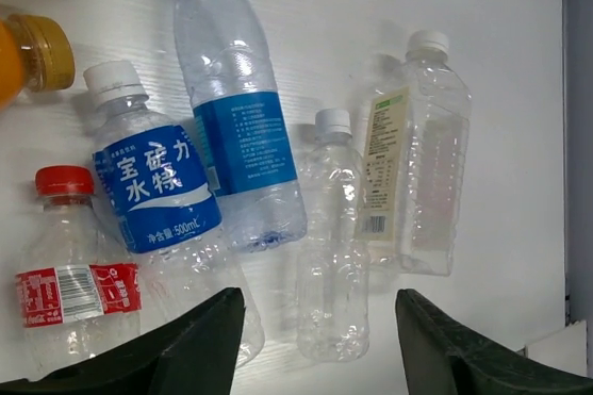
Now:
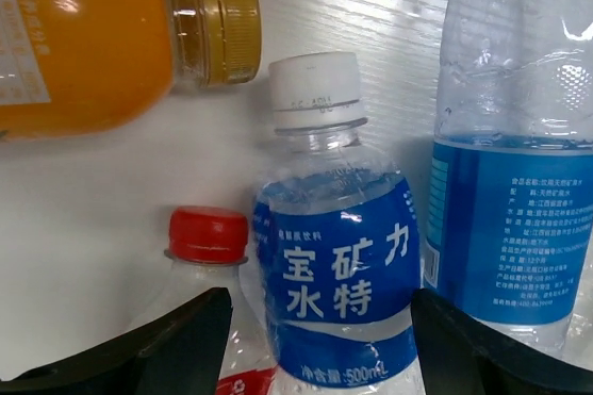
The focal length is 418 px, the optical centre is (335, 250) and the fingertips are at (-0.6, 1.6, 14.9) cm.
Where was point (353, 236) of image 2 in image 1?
[153, 145]
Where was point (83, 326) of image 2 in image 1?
out of view
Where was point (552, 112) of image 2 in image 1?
[239, 76]
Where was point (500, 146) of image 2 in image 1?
[221, 97]
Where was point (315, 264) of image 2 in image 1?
[136, 164]
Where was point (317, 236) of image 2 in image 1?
[133, 148]
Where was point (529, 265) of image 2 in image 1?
[257, 151]
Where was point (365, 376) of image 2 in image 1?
[186, 228]
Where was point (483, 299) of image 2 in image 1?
[243, 178]
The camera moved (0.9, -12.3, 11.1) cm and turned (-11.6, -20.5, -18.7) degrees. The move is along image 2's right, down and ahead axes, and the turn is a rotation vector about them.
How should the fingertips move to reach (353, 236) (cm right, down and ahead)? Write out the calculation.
Match in image 1: (153, 145)
Lens distortion: small
Corrected for the turn = (153, 145) rotated by (11.6, 20.5, 18.7) degrees = (359, 30)
Parallax in y = 30 - 236 = -206 px
Pixels from centre = 30 - 250 = -220 px
Depth = (focal length · move down - pixels from centre · move ahead) / parallax = (418 · (-12.3) - (-220) · 11.1) / (-206) = (-5141.4 - (-2442)) / (-206) = -2699.4 / (-206) = 13.1 cm
Right of the camera = (x - centre x) · depth / focal length = (353 - 335) · 13.1 / 418 = 0.6 cm
Down from the camera = (y - centre y) · depth / focal length = (236 - 250) · 13.1 / 418 = -0.4 cm
From the fingertips = (right, down, depth) - fingertips = (0.6, -0.4, 13.1) - (-0.6, 1.6, 14.9) = (1.2, -2.0, -1.8) cm
Would the fingertips close on that exact spot? no
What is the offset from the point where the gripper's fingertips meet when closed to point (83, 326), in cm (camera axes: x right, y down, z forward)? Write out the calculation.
Match in image 1: out of view, so can't triangulate
Depth by eye ≈ 18.5 cm
Right of the camera ≈ -11.3 cm
Down from the camera ≈ 3.4 cm
From the fingertips = (right, down, depth) - fingertips = (-11.3, 3.4, 18.5) - (-0.6, 1.6, 14.9) = (-10.7, 1.8, 3.6) cm
Would the fingertips close on that exact spot? no
